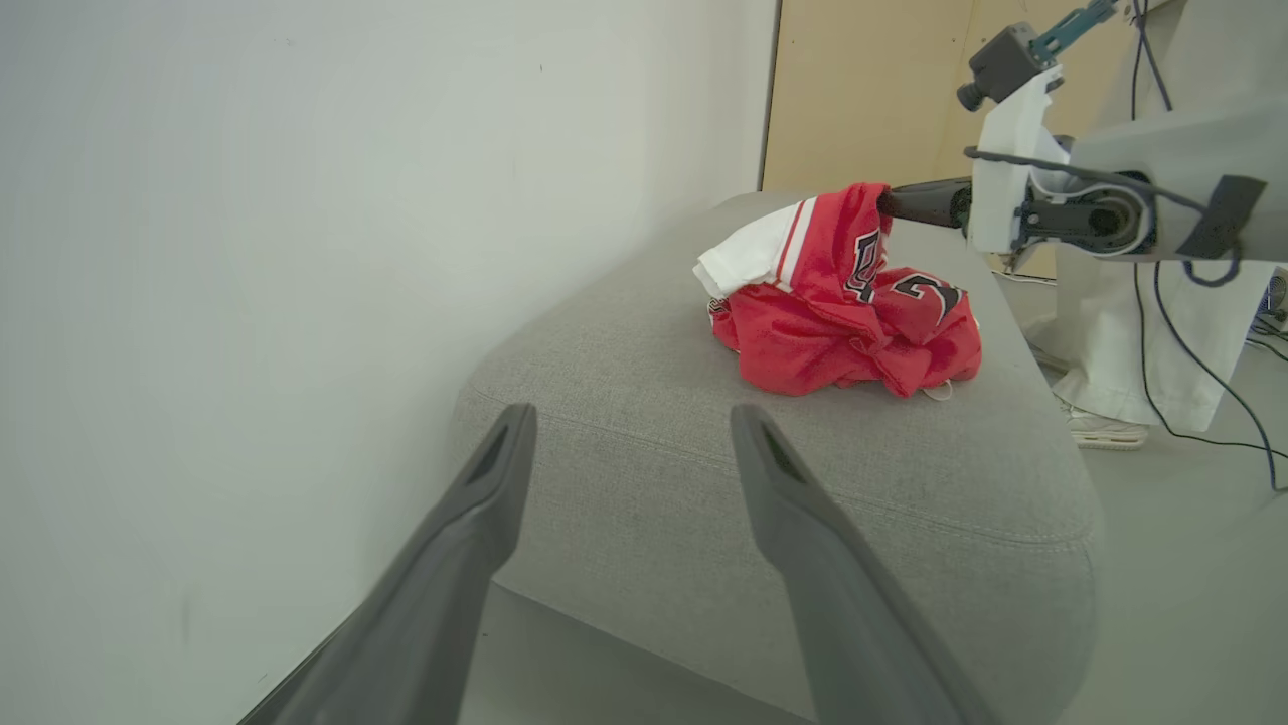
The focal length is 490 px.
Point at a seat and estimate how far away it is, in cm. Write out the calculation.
Position in the image: (703, 463)
Opposite edges: (465, 385), (1098, 520)
Span in the image = √((1098 − 465)² + (520 − 385)²) = 647 px
Actual span ≈ 49.3 cm
Distance = focal length × actual span / span in the image = 490 × 49.3 / 647 = 37.3 cm
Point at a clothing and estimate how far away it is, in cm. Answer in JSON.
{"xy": [846, 323], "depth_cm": 34.7}
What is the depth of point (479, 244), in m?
0.599
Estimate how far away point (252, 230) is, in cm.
37.0
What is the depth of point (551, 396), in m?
0.420
